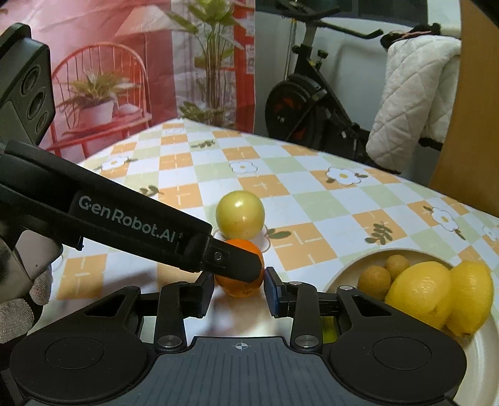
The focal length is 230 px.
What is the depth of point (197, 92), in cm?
89.6
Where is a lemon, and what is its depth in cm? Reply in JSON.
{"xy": [420, 292], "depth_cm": 11.4}
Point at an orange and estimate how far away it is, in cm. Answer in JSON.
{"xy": [234, 288], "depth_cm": 14.9}
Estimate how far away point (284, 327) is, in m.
0.161
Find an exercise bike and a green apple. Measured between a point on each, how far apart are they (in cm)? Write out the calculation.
Exercise bike: pixel (304, 111), depth ≈ 108.0 cm
Green apple: pixel (239, 213), depth ≈ 20.6 cm
Gap across the image ≈ 63.5 cm
Depth gap = 108.0 − 20.6 = 87.4 cm
Distance = √(gap across the image² + depth gap²) = √(63.5² + 87.4²) = 108.0 cm
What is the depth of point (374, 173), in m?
0.351
